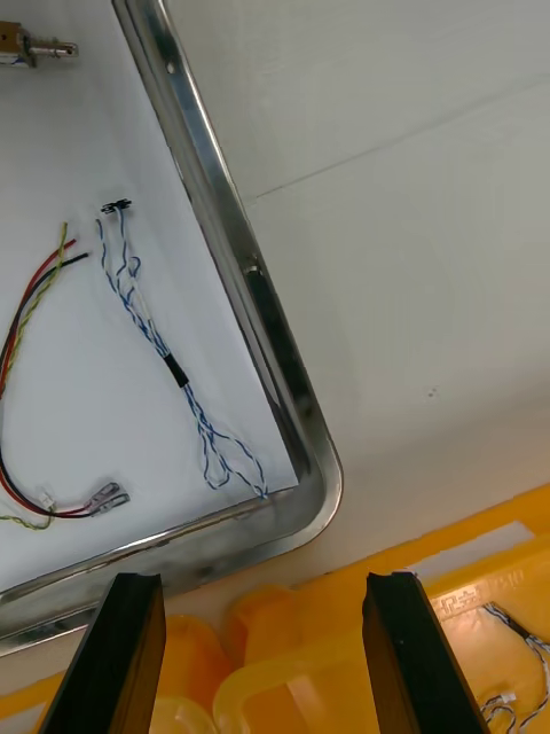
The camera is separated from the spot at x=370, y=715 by 299 mm.
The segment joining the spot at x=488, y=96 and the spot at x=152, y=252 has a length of 196 mm.
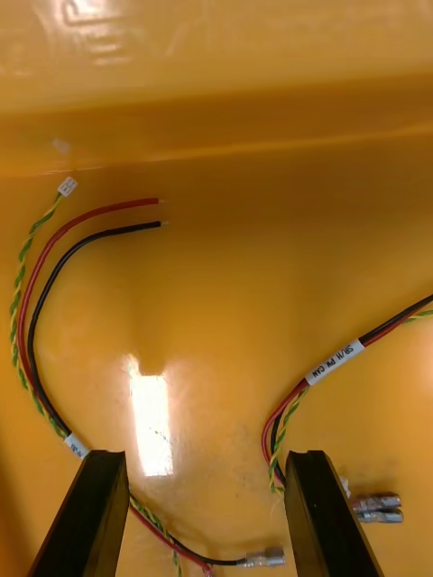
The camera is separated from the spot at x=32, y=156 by 108 mm.
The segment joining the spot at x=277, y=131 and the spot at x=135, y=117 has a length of 43 mm.
